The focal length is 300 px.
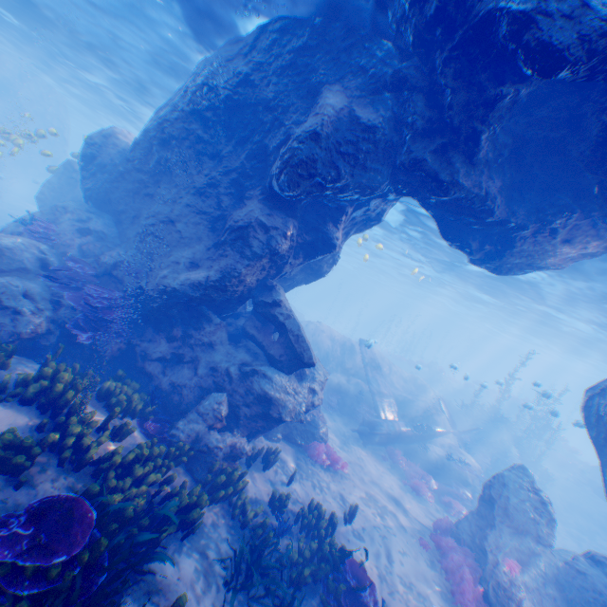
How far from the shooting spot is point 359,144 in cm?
803

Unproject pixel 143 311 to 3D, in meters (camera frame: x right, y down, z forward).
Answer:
(-5.24, 0.26, 9.95)

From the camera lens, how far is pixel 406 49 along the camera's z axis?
23.4ft

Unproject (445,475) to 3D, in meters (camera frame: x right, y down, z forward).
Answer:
(7.98, 9.69, 17.08)

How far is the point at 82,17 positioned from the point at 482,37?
62.1 feet

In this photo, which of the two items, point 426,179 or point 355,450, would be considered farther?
point 355,450

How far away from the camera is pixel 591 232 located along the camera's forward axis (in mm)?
8523

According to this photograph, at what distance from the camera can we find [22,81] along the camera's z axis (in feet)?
105

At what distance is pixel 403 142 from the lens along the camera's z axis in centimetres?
797

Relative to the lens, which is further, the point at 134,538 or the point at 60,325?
the point at 60,325

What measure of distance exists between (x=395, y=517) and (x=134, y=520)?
942 cm

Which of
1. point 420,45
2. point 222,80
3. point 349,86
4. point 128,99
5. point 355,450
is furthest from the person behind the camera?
point 128,99

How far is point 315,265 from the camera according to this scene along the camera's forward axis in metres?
13.2

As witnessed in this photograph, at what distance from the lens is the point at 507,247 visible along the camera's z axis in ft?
32.0

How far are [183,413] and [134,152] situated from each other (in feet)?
33.3

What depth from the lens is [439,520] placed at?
1160 cm

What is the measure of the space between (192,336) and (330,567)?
7401 mm

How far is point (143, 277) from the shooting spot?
10844 mm

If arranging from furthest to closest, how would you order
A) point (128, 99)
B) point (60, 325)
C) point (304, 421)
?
point (128, 99)
point (304, 421)
point (60, 325)

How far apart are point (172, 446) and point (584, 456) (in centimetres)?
6493

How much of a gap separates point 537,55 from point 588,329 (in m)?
30.0

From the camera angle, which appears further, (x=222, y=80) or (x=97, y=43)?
(x=97, y=43)

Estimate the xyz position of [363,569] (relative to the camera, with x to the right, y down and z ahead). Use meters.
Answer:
(1.41, 6.24, 7.12)
